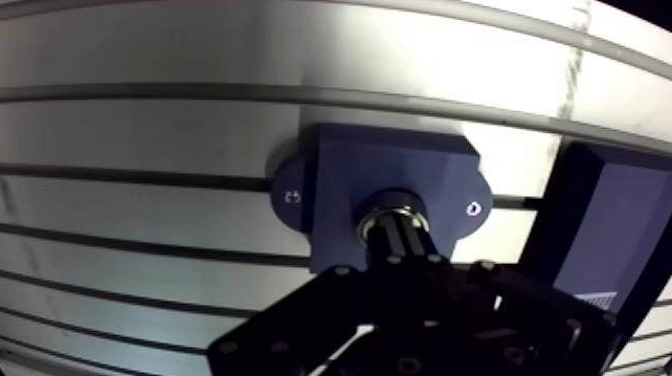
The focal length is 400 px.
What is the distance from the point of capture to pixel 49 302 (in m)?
0.255

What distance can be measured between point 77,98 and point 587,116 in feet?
0.924

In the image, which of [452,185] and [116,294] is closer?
[452,185]

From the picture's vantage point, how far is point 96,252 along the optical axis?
0.755 ft

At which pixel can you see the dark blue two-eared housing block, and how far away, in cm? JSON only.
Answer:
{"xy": [343, 180], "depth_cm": 18.3}

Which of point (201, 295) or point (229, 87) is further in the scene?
point (201, 295)

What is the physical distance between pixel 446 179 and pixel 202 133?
122 mm

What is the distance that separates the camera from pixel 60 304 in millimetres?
256

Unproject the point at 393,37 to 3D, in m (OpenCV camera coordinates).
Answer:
(0.026, -0.069, 0.174)

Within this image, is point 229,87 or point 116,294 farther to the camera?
point 116,294

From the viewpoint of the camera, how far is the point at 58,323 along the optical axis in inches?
10.61

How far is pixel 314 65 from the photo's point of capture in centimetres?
17.9

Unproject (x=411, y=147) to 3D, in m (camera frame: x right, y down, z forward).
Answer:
(0.034, -0.019, 0.180)

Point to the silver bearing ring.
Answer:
[390,205]

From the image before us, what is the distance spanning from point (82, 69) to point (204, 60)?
0.070m

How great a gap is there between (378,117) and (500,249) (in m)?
0.119

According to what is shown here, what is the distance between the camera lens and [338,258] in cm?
20.2

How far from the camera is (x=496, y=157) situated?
0.205 metres

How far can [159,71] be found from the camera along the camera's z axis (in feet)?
0.579
